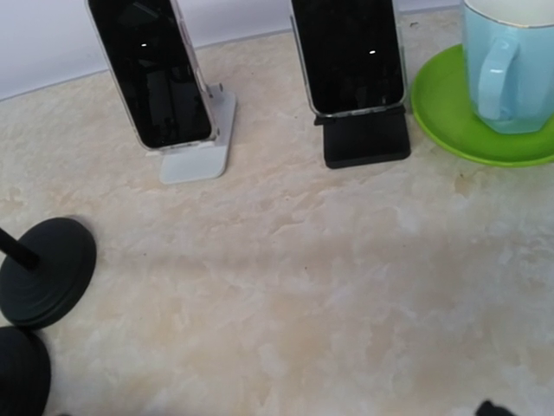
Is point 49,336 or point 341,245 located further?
point 49,336

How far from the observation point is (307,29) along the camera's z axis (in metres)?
0.300

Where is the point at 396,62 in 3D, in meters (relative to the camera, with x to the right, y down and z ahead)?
(0.088, -0.104, 0.303)

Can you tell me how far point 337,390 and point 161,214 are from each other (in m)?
0.217

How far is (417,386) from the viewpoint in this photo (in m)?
0.247

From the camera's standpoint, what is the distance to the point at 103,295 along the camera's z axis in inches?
14.00

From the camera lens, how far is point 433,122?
0.346m

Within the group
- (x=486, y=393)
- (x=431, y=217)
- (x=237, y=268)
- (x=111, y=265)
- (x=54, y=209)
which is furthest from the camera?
(x=54, y=209)

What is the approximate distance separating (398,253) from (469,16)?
165 mm

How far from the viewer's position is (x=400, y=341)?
266 mm

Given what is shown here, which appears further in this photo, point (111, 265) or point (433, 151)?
point (111, 265)

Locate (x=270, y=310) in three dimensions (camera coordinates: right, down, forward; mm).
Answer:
(-2, 72, 306)

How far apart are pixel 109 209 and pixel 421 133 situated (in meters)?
0.295

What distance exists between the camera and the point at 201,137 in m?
0.373

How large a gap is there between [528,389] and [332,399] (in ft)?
0.386

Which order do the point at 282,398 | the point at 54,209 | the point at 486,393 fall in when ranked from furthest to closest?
the point at 54,209
the point at 282,398
the point at 486,393

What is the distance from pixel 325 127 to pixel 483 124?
0.133 metres

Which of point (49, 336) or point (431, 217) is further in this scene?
point (49, 336)

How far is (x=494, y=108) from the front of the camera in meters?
0.250

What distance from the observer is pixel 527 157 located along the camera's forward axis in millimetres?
308

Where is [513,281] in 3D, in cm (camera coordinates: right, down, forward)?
(15.7, 4.7, 26.4)

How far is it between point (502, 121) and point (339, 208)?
13.9cm

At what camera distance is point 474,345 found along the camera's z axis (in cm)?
25.0
